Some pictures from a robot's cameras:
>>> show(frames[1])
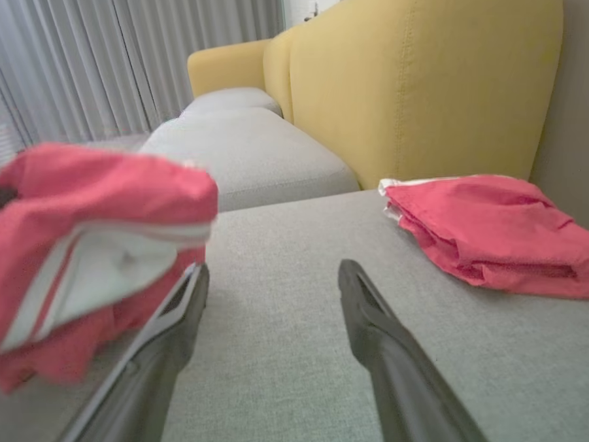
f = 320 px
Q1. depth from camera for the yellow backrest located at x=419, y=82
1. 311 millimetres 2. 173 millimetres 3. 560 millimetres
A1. 3.

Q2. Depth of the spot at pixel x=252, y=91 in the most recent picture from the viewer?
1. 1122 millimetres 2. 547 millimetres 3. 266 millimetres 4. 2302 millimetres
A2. 4.

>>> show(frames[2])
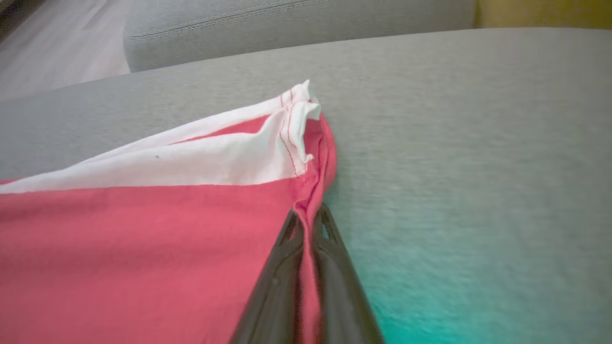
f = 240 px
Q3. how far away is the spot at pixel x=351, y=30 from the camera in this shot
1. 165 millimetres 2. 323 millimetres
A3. 2.

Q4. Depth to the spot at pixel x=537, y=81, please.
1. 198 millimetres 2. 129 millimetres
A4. 2.

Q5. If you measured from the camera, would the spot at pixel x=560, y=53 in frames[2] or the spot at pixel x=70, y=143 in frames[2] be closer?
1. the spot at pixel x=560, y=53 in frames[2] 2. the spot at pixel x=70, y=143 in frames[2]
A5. 1.

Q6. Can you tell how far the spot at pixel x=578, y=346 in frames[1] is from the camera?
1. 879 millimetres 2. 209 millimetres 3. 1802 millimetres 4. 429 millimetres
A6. 2.

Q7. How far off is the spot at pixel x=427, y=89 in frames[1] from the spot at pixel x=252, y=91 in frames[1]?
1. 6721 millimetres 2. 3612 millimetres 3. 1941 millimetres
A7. 3.

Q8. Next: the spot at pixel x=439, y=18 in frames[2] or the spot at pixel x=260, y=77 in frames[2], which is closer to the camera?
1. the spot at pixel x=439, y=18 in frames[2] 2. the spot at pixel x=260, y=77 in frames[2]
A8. 2.

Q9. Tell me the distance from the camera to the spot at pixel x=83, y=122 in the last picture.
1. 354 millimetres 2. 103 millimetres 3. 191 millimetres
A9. 3.

